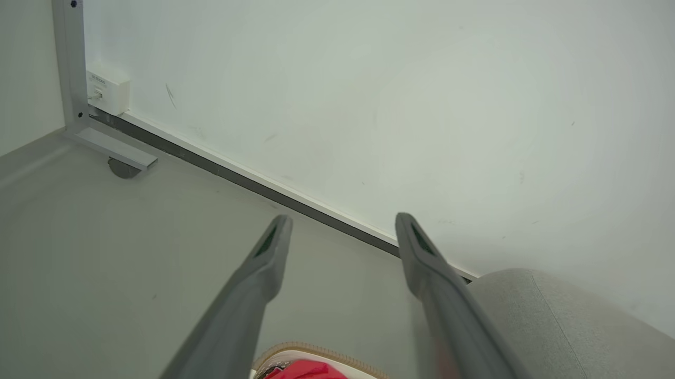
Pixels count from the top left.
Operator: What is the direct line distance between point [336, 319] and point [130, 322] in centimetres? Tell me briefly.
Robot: They're about 41.1 cm apart.
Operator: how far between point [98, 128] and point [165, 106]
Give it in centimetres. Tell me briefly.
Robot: 18.0 cm or so.
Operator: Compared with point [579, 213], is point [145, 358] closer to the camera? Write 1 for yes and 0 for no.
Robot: 1
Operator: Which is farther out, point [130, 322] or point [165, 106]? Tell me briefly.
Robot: Probably point [165, 106].
